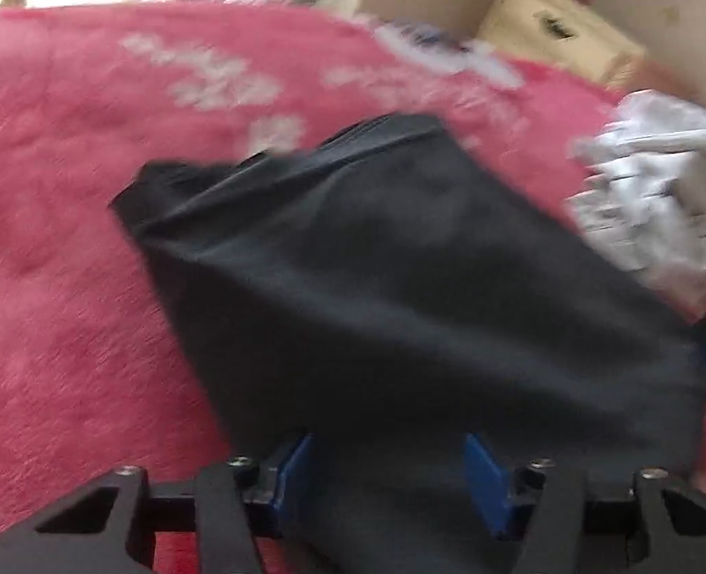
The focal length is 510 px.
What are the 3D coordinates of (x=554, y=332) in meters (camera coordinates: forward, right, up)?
(0.217, 0.091, -0.020)

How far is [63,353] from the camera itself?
0.169 meters

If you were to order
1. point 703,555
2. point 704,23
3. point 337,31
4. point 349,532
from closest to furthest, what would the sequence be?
point 703,555, point 349,532, point 337,31, point 704,23

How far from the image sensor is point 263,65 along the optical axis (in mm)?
361

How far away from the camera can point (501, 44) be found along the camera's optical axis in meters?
1.405

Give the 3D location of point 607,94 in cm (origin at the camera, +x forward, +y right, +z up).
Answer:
(68.9, 39.1, 31.0)

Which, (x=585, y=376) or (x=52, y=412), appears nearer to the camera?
(x=52, y=412)

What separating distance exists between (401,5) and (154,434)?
160.3cm

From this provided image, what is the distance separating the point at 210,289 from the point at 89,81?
0.226 metres

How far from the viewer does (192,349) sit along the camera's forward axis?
15.8cm

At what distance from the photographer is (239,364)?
15.6 centimetres

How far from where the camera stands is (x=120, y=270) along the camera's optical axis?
7.96 inches

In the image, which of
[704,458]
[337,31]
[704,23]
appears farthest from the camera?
[704,23]

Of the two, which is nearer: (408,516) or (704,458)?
(408,516)

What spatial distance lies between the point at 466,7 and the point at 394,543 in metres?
1.719

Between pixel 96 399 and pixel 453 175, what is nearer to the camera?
pixel 96 399

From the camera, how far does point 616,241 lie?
0.378 meters

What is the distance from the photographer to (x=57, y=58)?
29.2 centimetres

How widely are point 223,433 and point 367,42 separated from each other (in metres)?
0.422

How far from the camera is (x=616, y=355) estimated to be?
9.06 inches

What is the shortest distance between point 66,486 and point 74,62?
0.289 metres

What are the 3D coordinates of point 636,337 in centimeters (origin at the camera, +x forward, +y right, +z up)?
(24.4, 15.2, -2.6)

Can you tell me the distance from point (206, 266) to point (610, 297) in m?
0.209
